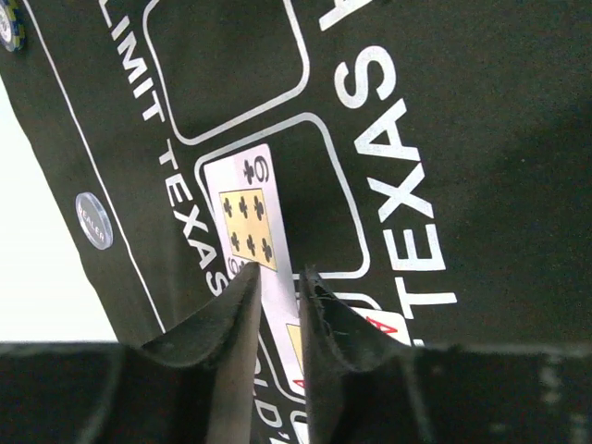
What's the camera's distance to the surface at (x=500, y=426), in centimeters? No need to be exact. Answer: ~3 cm
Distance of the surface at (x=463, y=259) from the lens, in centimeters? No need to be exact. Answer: ~14 cm
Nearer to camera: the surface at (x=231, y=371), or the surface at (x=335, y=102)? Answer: The surface at (x=231, y=371)
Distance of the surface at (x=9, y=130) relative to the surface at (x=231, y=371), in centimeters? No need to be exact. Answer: ~45 cm
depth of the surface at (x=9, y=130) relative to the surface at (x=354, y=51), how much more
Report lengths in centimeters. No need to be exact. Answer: ~26 cm
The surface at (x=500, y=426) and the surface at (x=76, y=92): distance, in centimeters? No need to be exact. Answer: ~31 cm
